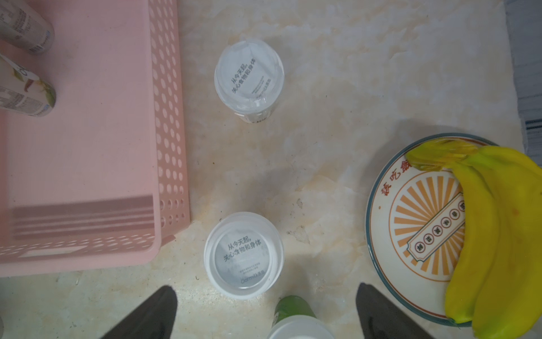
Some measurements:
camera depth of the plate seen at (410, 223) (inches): 9.0
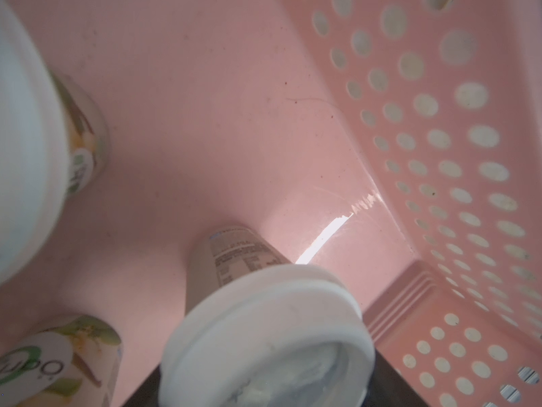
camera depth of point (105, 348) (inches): 4.2
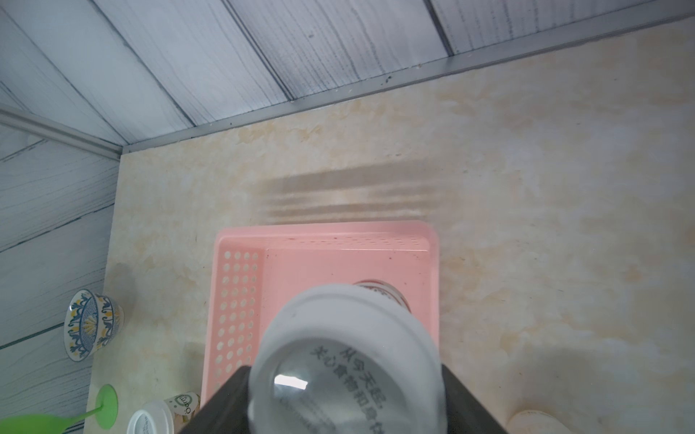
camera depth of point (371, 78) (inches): 13.3
